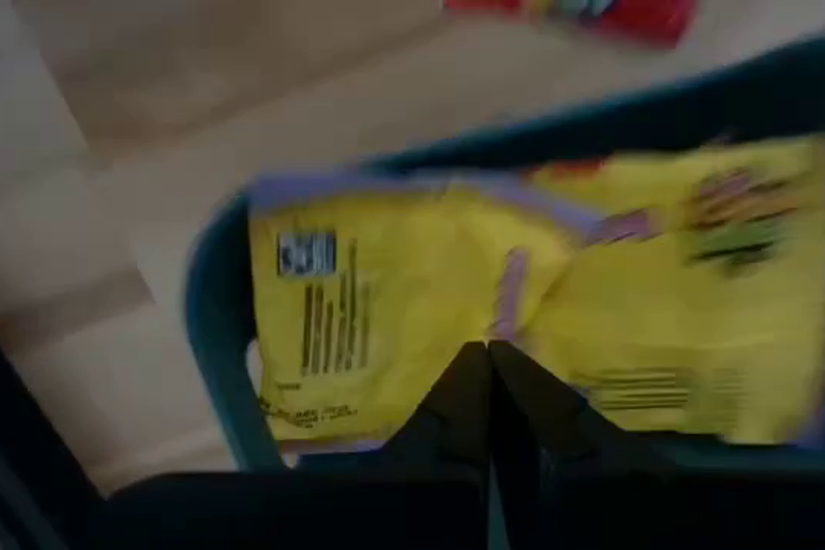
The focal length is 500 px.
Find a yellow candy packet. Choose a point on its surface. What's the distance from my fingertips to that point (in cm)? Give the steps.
Where the fingertips would meet: pixel (480, 365), depth ≈ 11.0 cm
Yellow candy packet: pixel (683, 327), depth ≈ 11.6 cm
Forward = object depth − fingertip depth = 11.6 − 11.0 = 0.6 cm
Right of the fingertips ≈ 4.8 cm
Down from the fingertips ≈ -0.8 cm
Straight-line distance = √(forward² + right² + down²) = √(0.6² + 4.8² + (-0.8)²) = 4.9 cm
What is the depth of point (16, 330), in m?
0.158
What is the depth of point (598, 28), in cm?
13.7
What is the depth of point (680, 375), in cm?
11.7
